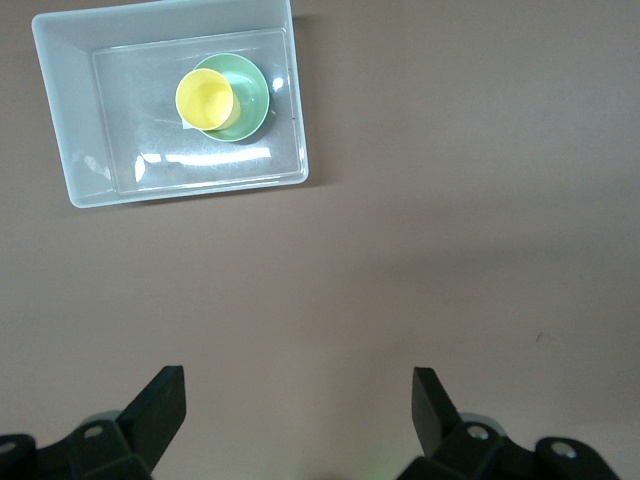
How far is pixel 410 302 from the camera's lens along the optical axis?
64.2 cm

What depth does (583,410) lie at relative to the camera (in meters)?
0.68

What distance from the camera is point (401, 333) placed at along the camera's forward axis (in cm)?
65.1

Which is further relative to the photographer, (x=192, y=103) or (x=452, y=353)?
(x=452, y=353)

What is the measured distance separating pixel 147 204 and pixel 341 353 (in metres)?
0.40

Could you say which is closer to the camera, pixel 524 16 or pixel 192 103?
pixel 192 103

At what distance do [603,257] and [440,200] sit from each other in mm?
290

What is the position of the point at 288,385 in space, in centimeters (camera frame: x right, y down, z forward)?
(-6.0, 24.3, 66.6)

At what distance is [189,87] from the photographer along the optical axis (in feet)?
1.69

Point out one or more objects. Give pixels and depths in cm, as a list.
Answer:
- cup [205,100]: 53.9 cm
- box [60,119]: 50.4 cm
- bowl [250,96]: 58.7 cm

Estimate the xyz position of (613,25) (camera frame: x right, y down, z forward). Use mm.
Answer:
(430, -324, 571)

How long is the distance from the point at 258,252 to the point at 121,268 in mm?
226

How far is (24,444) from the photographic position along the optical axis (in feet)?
0.32

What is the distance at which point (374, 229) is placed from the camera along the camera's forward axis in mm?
621

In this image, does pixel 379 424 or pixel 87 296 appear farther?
pixel 379 424

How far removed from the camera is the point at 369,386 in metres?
0.67

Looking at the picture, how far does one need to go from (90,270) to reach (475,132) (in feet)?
2.14

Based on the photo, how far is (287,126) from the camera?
59.5 cm
